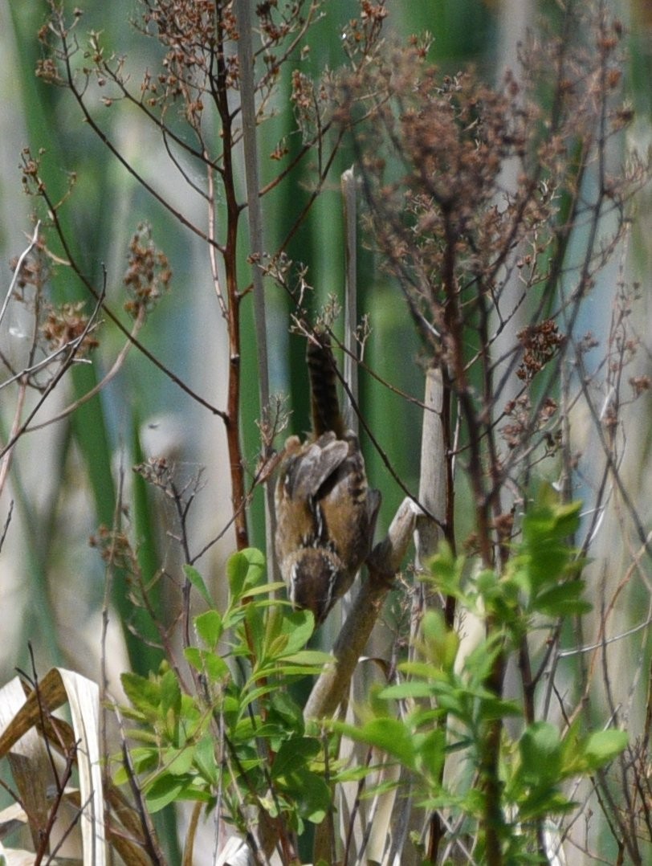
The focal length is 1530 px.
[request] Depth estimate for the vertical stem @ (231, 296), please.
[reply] Looks like 54.3 centimetres.
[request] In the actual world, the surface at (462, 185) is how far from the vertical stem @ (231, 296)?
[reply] Roughly 17.3 centimetres.
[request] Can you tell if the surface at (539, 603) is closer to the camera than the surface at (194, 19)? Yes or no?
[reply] Yes.
